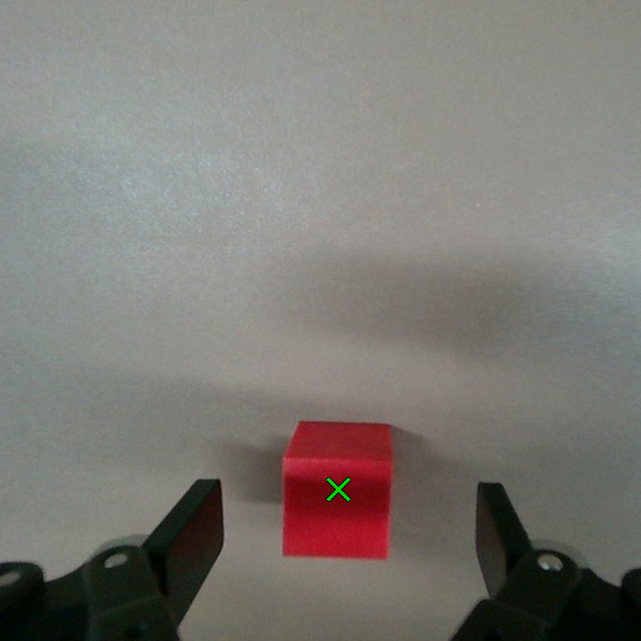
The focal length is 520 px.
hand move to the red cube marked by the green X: Left: 0.2 cm; up: 1.5 cm; back: 1.1 cm.
